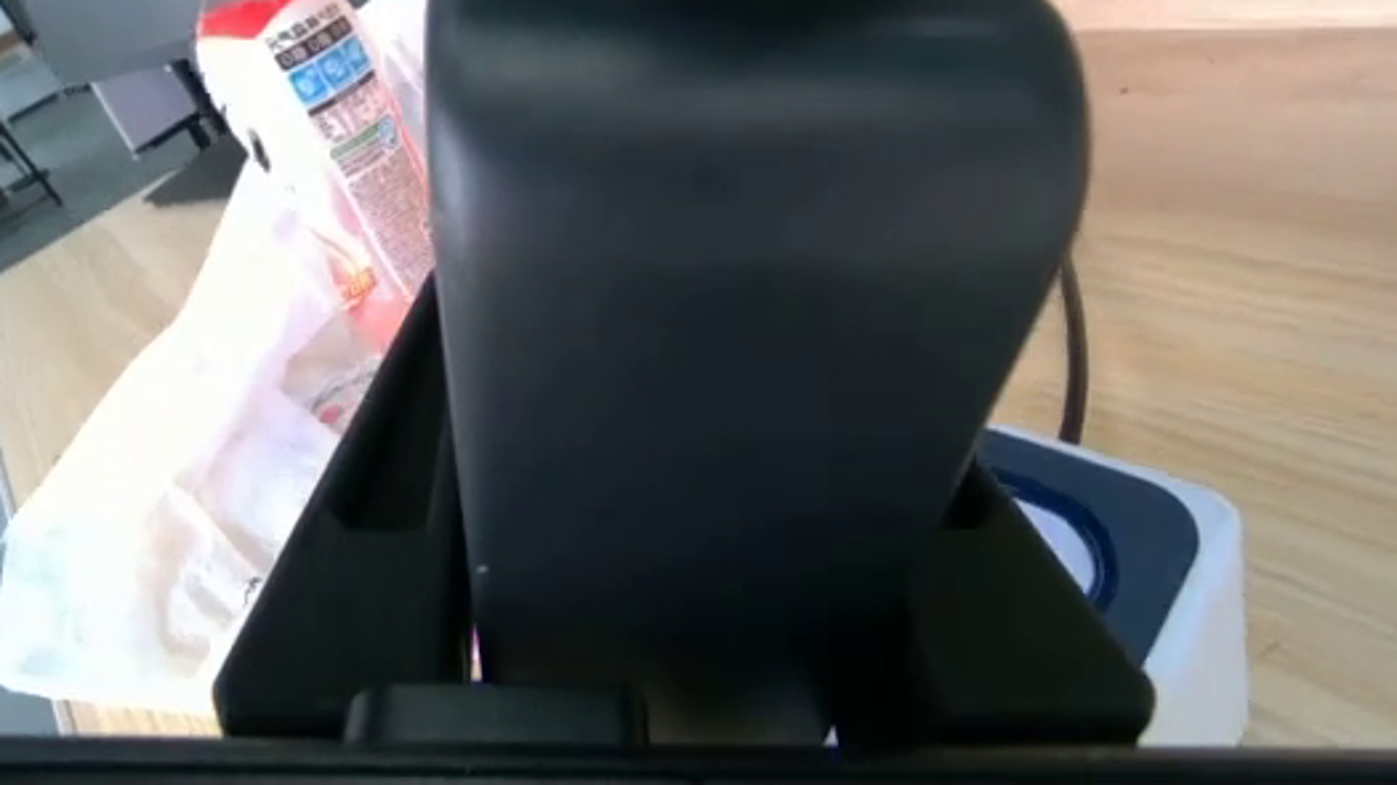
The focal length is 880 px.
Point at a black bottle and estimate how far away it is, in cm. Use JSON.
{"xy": [759, 97], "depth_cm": 4.7}
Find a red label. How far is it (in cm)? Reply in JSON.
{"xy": [238, 22], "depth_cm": 33.5}
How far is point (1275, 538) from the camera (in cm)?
21.3
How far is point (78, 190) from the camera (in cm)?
406.9
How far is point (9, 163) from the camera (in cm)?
448.1
